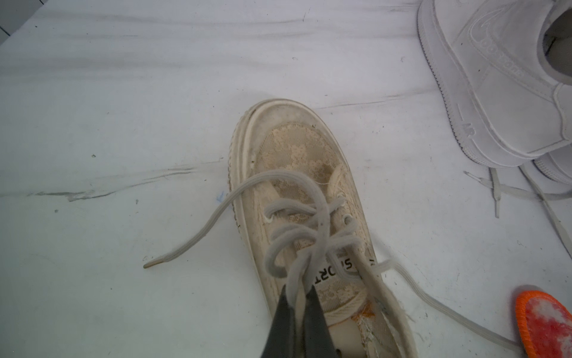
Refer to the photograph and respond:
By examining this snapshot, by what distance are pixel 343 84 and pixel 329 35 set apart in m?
0.070

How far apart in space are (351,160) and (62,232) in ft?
0.799

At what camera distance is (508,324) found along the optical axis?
181 mm

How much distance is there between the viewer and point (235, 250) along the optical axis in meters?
0.164

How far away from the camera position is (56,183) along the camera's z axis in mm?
157

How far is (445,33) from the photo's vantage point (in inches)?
9.69

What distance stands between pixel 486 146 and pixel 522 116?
0.118ft

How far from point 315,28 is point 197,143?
0.641 feet

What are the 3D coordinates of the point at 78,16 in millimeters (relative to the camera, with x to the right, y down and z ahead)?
(-217, -154, 203)

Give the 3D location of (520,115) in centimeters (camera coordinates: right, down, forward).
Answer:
(20.8, -5.5, 18.4)

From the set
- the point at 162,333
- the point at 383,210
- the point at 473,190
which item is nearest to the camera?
the point at 162,333

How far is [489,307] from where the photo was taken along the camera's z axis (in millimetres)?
183

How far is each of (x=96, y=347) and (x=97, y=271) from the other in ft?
0.148

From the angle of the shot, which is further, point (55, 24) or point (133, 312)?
point (55, 24)

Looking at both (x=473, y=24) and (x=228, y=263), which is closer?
(x=228, y=263)

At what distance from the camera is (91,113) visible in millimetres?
177

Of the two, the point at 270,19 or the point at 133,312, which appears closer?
the point at 133,312

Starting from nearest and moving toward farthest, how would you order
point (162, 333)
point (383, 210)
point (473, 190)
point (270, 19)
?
point (162, 333), point (383, 210), point (473, 190), point (270, 19)

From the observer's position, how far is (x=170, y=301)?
147 mm

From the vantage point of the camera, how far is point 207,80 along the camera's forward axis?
204mm

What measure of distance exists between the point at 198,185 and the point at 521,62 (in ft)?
0.996

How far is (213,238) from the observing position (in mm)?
164

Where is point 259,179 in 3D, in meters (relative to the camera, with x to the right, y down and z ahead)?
(-0.019, 0.000, 0.116)
